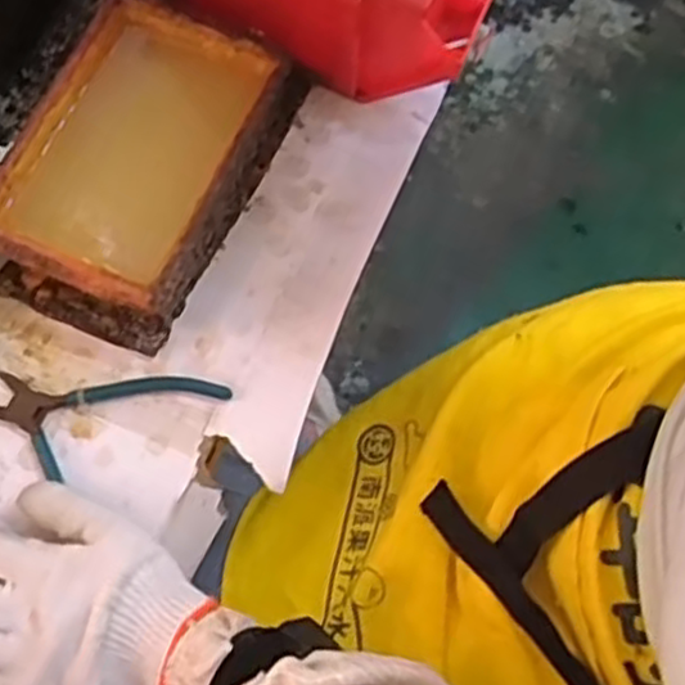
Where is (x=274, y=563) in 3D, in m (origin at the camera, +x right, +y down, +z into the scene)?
(-0.046, 0.147, 0.586)

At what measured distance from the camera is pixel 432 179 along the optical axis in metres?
1.528

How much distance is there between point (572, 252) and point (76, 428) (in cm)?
117.9

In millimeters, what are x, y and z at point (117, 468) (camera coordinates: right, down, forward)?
(-140, 77, 533)

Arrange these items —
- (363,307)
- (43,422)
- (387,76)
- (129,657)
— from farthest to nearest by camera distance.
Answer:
(363,307) > (387,76) > (43,422) > (129,657)

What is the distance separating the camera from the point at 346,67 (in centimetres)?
58.4

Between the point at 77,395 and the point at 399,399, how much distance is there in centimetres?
23.1

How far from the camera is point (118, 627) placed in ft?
1.549

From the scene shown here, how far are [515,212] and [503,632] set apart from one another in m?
1.139

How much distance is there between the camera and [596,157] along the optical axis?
162.1 centimetres

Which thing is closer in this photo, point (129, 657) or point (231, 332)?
point (129, 657)

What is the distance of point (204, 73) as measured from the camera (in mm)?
560

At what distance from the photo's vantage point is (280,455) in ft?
1.733

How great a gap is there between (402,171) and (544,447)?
21.2 centimetres

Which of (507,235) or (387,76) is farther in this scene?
(507,235)

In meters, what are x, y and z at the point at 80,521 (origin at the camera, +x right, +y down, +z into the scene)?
(-0.150, 0.101, 0.494)

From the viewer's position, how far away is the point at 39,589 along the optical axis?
0.469 m

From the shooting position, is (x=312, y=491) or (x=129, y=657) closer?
(x=129, y=657)

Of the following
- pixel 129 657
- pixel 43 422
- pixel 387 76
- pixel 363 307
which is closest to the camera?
pixel 129 657

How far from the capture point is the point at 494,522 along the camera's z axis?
1.657ft

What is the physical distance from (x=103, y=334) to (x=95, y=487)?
96mm

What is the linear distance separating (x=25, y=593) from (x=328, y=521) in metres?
0.203

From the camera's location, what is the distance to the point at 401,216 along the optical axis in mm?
1502
